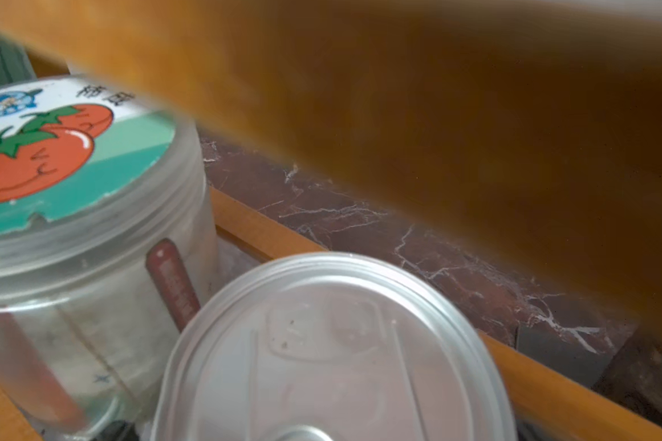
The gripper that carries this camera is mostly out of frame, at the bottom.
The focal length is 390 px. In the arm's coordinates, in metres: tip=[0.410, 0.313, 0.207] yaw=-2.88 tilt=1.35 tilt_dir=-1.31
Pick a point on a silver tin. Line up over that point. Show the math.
Silver tin: pixel (334, 433)
Where the gripper would land: (322, 436)
Offset right in the picture ≈ 0.003 m
Offset up in the picture ≈ -0.007 m
Picture right, in the arm's axes = (cos(yaw), sin(yaw)) = (cos(-2.88), sin(-2.88)) = (-0.966, -0.259)
Picture up, in the arm's axes = (-sin(yaw), cos(yaw)) = (0.259, -0.966)
Move = offset right × picture right + offset up × picture up = 0.003 × (-0.966, -0.259) + (-0.007) × (0.259, -0.966) = (-0.005, 0.006) m
New position = tip + move = (0.410, 0.313) + (-0.005, 0.006) = (0.405, 0.319) m
Length of the move = √((-0.005)² + 0.006²) = 0.008 m
Lined up already (within 0.02 m)? 0.008 < 0.02, so yes
